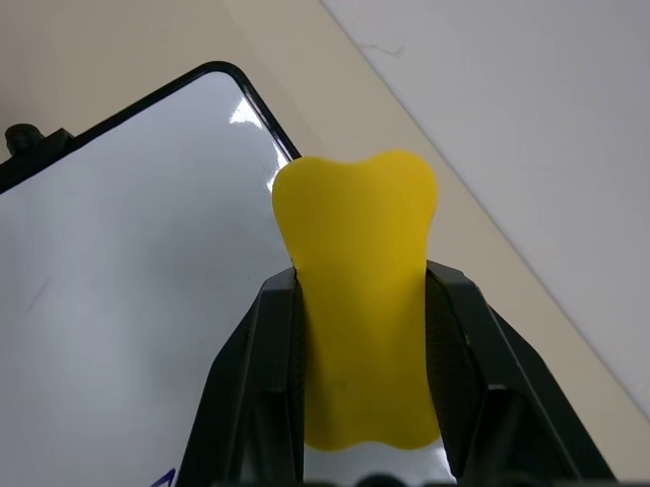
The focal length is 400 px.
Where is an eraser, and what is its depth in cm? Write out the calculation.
Position in the image: (358, 305)
Opposite edges: (354, 162), (360, 442)
Size in pixels = sqrt((360 - 354)^2 + (442 - 162)^2) = 280 px
Actual size: about 6.2 cm
Depth = focal length * actual size / size in pixels = 400 * 6.2 / 280 = 8.9 cm
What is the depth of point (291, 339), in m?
0.069
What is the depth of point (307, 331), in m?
0.085
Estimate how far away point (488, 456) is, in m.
0.067
